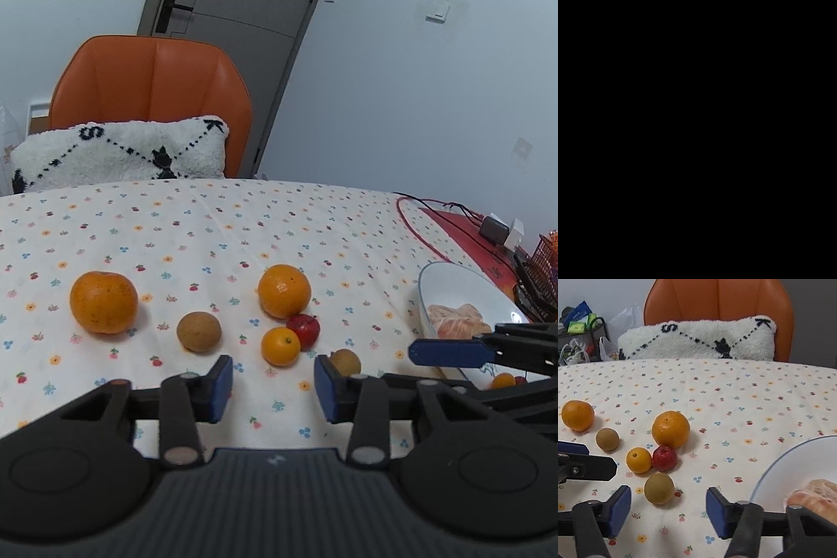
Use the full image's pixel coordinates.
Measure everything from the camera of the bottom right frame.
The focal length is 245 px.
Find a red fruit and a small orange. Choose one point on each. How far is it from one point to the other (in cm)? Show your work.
Red fruit: at (664, 458), depth: about 23.1 cm
Small orange: at (639, 460), depth: about 22.8 cm
Gap across the image: about 2.4 cm
Depth gap = 23.1 - 22.8 = 0.3 cm
Total distance = sqrt(gap across the image^2 + depth gap^2) = sqrt(2.4^2 + 0.3^2) = 2.4 cm
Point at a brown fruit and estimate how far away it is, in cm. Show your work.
Pixel: (659, 487)
Edges: (659, 472), (659, 505)
Apparent span = 505 - 472 = 33 px
True span: about 2.8 cm
Distance = focal length * true span / apparent span = 245 * 2.8 / 33 = 20.8 cm
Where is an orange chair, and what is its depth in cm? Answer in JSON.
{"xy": [718, 292], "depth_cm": 71.4}
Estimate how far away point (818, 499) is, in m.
0.147
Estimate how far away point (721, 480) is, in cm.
22.0
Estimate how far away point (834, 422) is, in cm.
25.5
